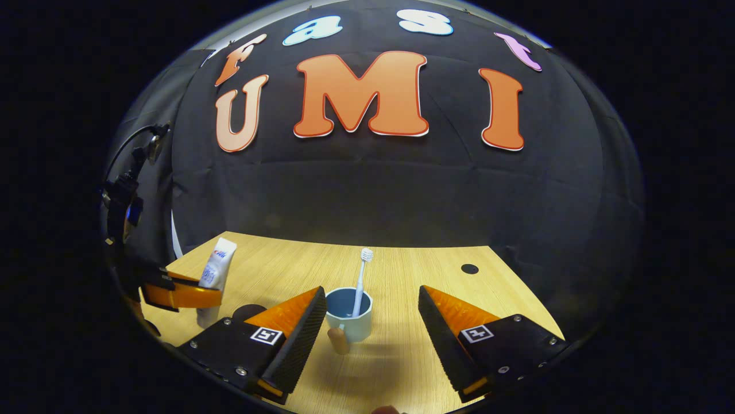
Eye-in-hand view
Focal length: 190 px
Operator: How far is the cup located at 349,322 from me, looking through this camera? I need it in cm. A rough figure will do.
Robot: 22
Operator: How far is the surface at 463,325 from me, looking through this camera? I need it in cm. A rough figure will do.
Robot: 8
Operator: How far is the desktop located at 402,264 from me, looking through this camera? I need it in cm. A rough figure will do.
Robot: 49
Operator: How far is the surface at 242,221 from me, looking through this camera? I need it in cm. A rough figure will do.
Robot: 63
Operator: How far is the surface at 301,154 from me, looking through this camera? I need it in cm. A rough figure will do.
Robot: 50
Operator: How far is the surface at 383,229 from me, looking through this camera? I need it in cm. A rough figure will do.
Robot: 56
